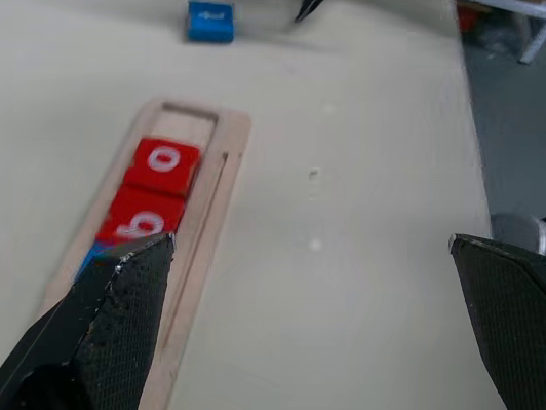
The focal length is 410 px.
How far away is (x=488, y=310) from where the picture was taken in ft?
0.274

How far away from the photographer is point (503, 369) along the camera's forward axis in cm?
7.8

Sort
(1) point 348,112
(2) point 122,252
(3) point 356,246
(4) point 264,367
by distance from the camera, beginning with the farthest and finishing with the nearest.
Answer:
(1) point 348,112, (3) point 356,246, (4) point 264,367, (2) point 122,252

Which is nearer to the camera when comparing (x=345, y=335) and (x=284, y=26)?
(x=345, y=335)

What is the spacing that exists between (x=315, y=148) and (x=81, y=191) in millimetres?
122

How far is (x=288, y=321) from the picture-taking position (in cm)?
17.1

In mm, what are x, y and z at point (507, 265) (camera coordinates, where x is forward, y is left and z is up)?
(76, -45, -12)

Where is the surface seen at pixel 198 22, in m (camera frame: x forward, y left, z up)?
(0.257, 0.047, 0.114)

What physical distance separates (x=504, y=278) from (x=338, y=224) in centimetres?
12.5

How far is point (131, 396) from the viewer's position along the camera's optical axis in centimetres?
7.4

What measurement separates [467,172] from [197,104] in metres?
0.160

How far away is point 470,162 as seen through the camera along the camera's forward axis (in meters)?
0.241

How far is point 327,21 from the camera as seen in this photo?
296 mm

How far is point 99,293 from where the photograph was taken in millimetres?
66

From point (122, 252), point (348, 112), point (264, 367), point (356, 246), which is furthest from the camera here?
point (348, 112)

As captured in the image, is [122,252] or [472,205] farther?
[472,205]

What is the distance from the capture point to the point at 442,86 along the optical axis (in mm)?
277

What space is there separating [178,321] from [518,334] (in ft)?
0.409

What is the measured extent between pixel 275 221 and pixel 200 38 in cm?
13.7

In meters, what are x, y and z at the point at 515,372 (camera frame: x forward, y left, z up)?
(0.073, -0.045, -0.031)

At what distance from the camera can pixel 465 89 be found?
0.919 ft

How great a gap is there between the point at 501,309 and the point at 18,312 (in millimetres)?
163

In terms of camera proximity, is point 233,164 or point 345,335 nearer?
point 345,335
